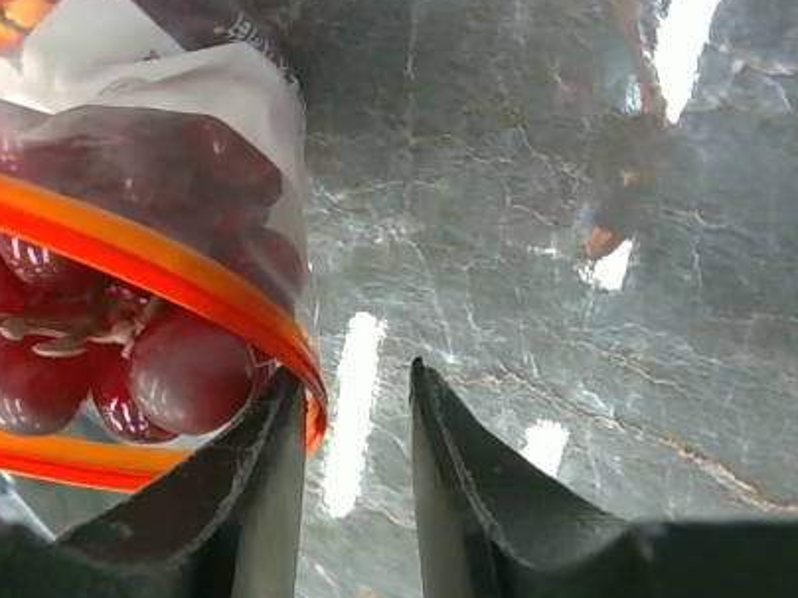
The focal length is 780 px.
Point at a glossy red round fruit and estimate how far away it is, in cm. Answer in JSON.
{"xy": [123, 419], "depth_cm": 13.7}
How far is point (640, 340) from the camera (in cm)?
17.3
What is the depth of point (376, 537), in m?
0.26
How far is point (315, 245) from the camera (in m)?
0.24
